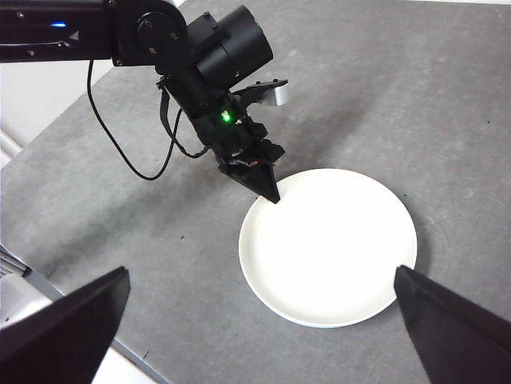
Measured at the fingertips, my distance to the white plate located at [327, 247] is 13.2 inches.
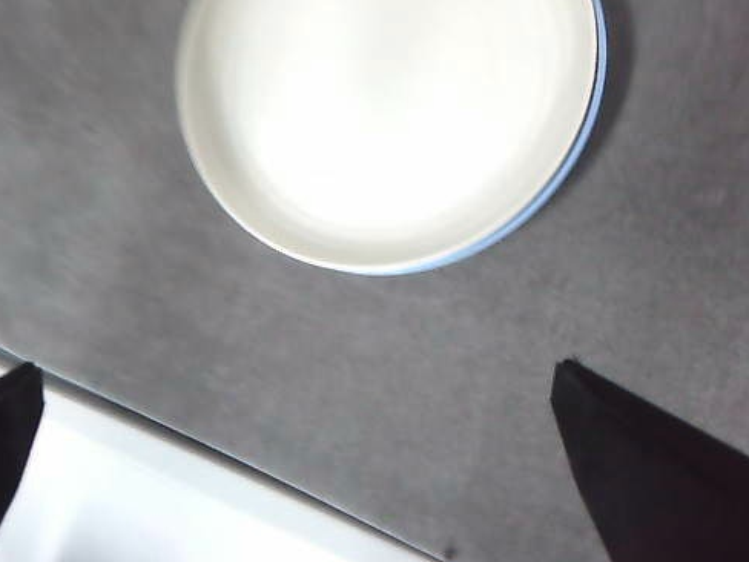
Measured at the fingertips, my distance to the blue plate located at [602, 48] is 9.7 inches.
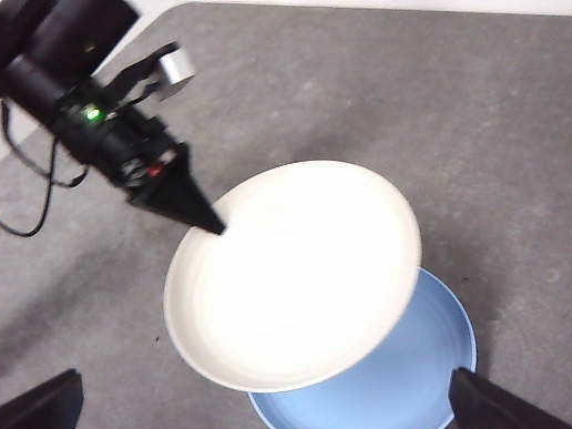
Measured at the fingertips, my distance to the white plate located at [290, 273] is 10.6 inches.
